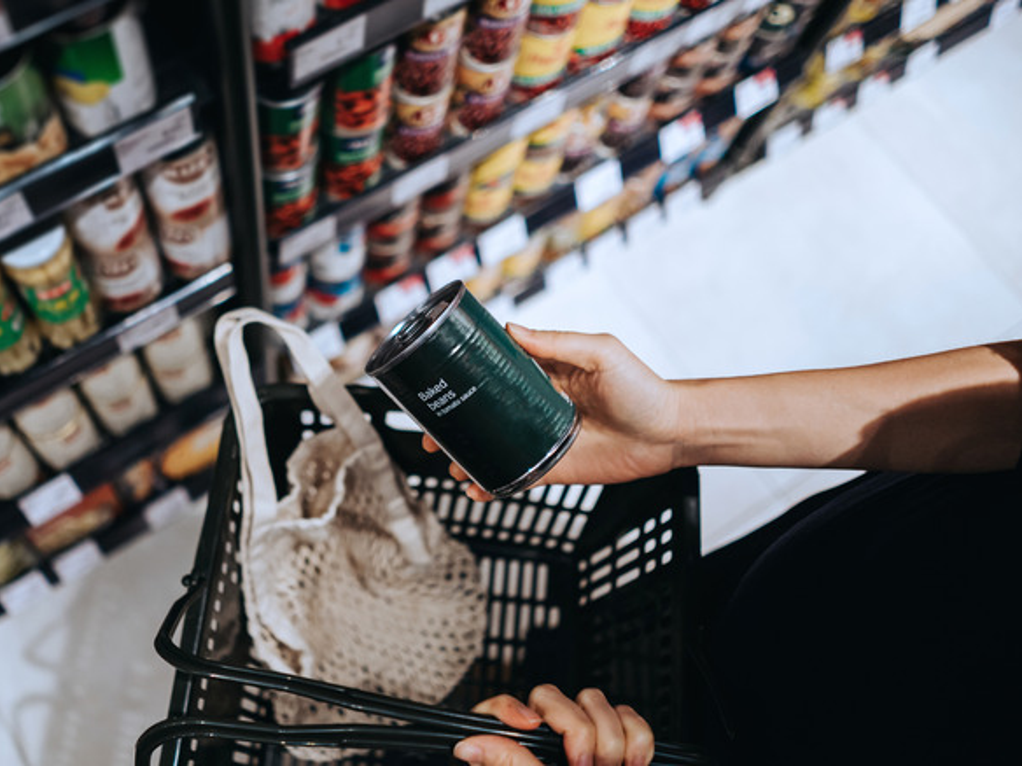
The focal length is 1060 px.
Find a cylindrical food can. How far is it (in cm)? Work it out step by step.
Pixel: (475, 392)
Edges: (405, 319), (550, 469)
Size in pixels = sqrt((550 - 405)^2 + (469 - 319)^2) = 209 px
Physical size: about 11.2 cm
Distance from the camera = focal length * physical size / size in pixels = 1060 * 11.2 / 209 = 56.8 cm
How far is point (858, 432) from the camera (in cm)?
65.3
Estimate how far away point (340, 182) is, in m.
0.88
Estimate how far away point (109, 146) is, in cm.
65.4
